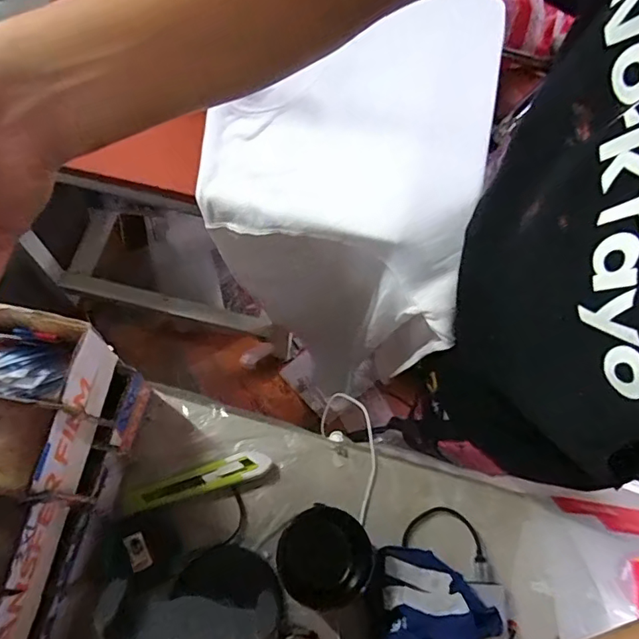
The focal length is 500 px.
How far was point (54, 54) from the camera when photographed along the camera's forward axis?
9.24 inches

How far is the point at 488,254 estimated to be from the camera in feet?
1.289

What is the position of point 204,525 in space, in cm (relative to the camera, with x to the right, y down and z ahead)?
(-11.8, 21.1, 49.9)

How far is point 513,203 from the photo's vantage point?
34.8cm

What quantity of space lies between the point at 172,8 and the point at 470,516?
0.512m

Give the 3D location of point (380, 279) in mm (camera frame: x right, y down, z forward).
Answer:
(66, -43, 558)

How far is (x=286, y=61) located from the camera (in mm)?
295

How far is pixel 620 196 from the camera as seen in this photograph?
0.242 metres

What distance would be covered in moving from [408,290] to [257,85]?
0.290 metres

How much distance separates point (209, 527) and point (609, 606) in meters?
0.382

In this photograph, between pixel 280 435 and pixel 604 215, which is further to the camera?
pixel 280 435

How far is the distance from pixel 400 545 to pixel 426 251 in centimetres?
29.9

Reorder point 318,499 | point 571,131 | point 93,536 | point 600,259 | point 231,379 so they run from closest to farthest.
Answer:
point 600,259
point 571,131
point 93,536
point 318,499
point 231,379

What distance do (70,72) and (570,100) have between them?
0.263 meters

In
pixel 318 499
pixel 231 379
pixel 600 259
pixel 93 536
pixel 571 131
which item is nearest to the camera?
pixel 600 259

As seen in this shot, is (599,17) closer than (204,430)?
Yes

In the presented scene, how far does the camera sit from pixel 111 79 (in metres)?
0.244

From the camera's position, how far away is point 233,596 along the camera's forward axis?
1.552ft

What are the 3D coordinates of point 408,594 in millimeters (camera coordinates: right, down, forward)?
(79, 246, 444)

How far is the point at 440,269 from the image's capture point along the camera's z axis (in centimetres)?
51.8

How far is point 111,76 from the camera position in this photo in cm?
24.4

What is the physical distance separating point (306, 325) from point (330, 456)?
0.879ft
